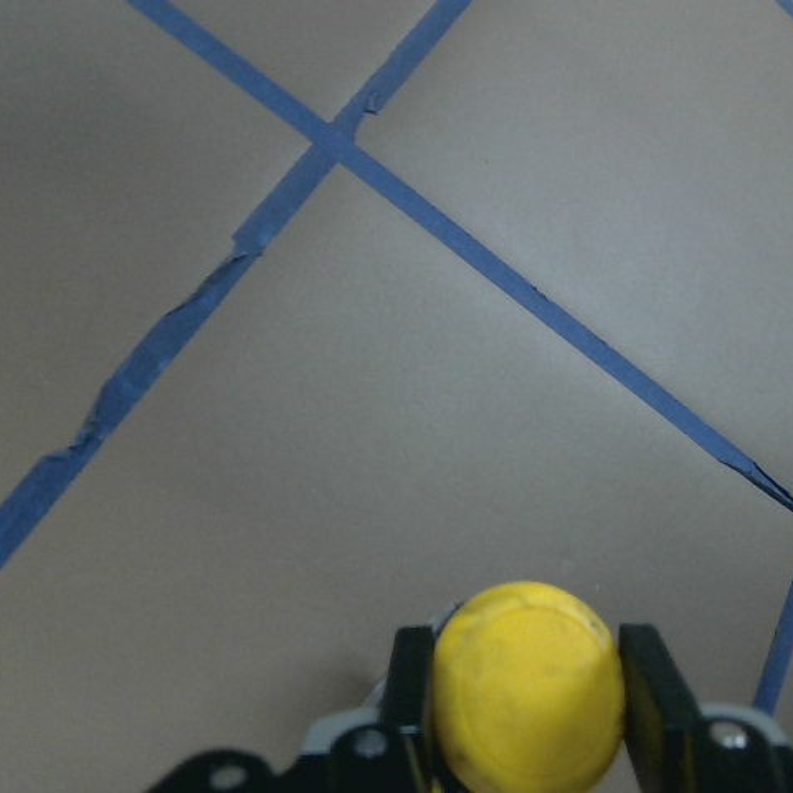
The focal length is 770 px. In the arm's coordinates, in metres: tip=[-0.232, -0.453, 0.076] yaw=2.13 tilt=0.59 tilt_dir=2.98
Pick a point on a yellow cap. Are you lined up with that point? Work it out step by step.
Yellow cap: pixel (527, 694)
Spot straight below the gripper: (524, 673)
Gap right in the image: about -0.008 m
Gap up in the image: about -0.003 m
Image right, in the arm's axes = (cos(yaw), sin(yaw)) = (cos(2.13), sin(2.13)) = (-0.531, 0.848)
Image up, in the arm's axes = (-sin(yaw), cos(yaw)) = (-0.848, -0.531)
Move = gap right * image right + gap up * image up = -0.008 * (-0.531, 0.848) + (-0.003) * (-0.848, -0.531) = (0.007, -0.005) m
Goal = tip + move = (-0.232, -0.453) + (0.007, -0.005) = (-0.225, -0.458) m
Length of the move = sqrt(0.007^2 + (-0.005)^2) = 0.009 m
Lined up (within 0.02 m)? 0.009 < 0.02, so yes
